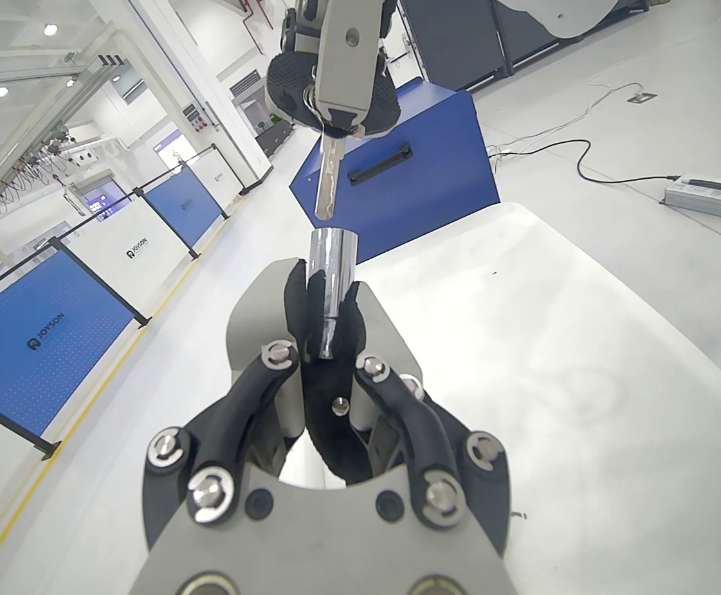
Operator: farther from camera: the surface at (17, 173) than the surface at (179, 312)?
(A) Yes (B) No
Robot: (A)
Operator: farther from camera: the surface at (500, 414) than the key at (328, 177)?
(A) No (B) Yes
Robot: (B)
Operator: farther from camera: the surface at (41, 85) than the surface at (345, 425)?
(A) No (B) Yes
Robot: (B)
